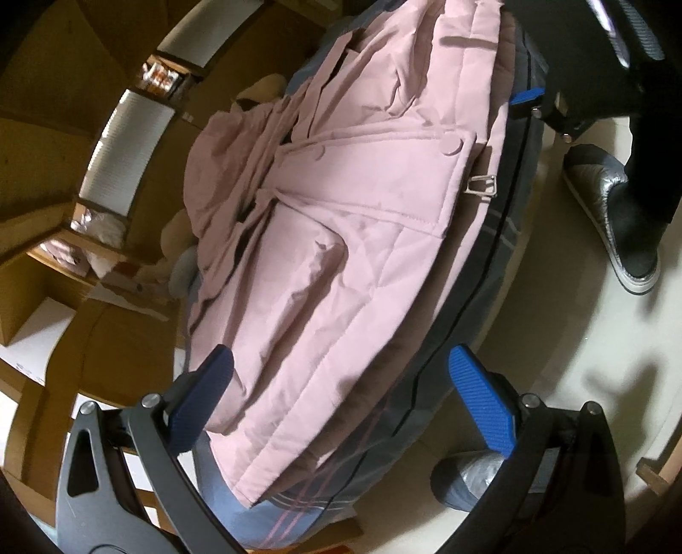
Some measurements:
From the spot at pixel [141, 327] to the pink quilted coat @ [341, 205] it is 98 centimetres.
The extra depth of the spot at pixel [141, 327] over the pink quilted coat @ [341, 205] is 57 centimetres.
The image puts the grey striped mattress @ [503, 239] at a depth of 15 centimetres.
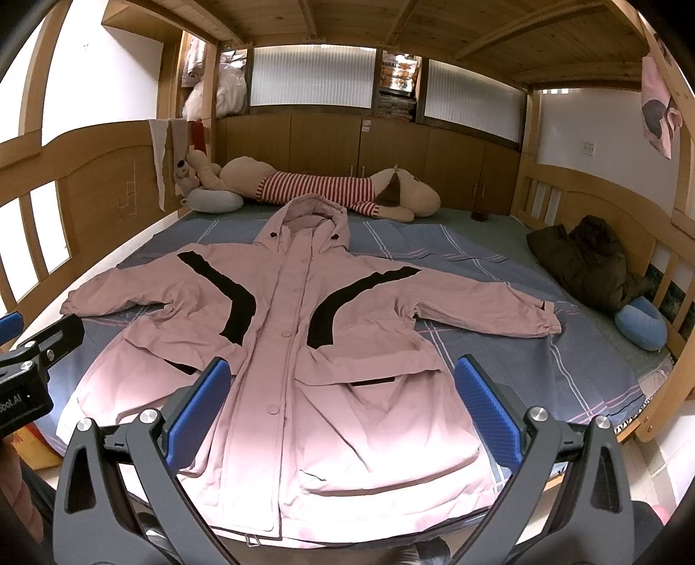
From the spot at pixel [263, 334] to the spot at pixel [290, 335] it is 5 centimetres.
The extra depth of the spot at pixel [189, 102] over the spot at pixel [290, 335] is 66 centimetres.
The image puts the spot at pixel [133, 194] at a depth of 70 centimetres.
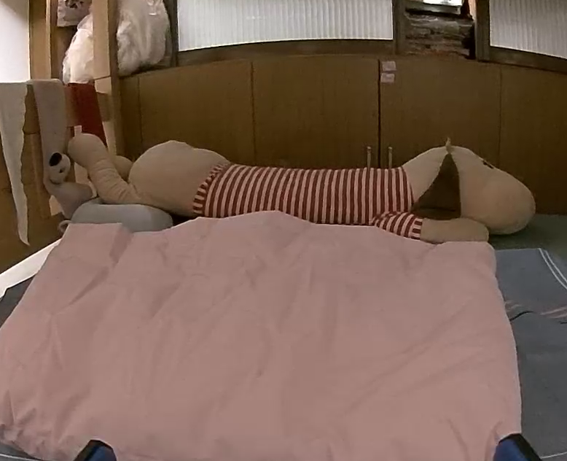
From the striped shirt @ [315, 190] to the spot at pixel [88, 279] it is 68 centimetres.
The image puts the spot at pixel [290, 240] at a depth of 51 centimetres.
